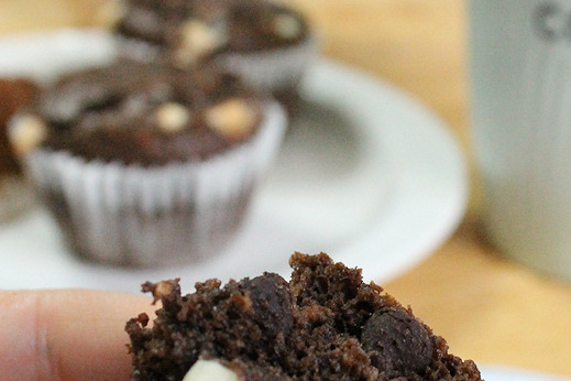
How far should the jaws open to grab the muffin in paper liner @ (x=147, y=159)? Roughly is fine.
About 6 cm
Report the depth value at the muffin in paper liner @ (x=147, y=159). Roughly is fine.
About 31 cm
